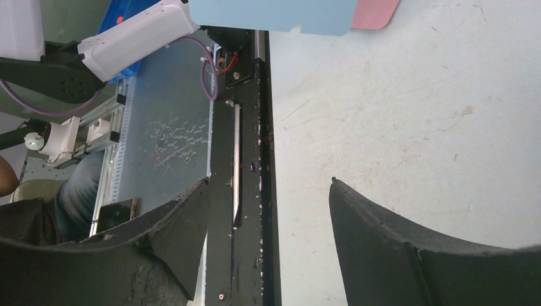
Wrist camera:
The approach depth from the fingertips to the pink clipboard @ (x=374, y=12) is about 34.2 centimetres.
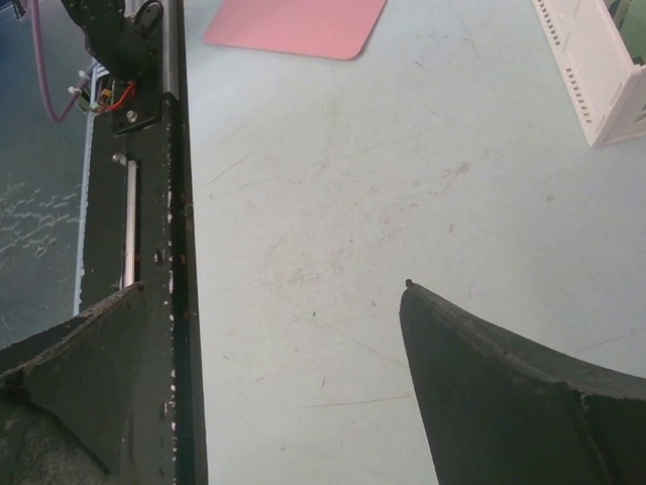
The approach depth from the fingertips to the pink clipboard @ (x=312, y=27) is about 41.6 centimetres.
